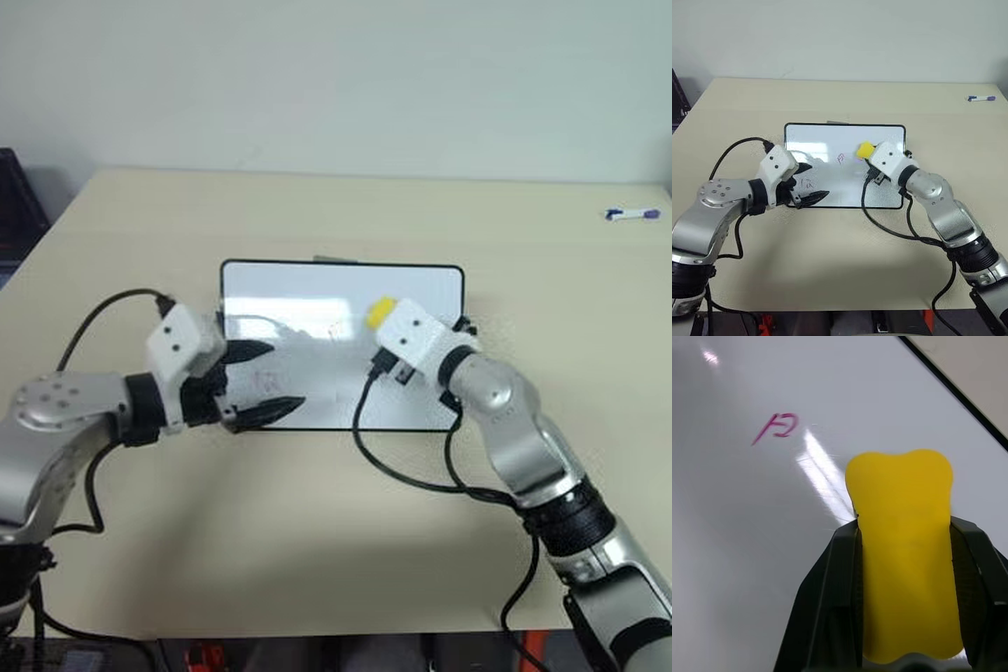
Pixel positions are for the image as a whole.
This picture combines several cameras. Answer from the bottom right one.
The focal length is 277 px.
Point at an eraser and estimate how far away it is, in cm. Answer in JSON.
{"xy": [902, 546], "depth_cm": 8.8}
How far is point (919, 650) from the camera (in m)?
0.081
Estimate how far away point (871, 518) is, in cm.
9.3
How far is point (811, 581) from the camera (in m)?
0.068
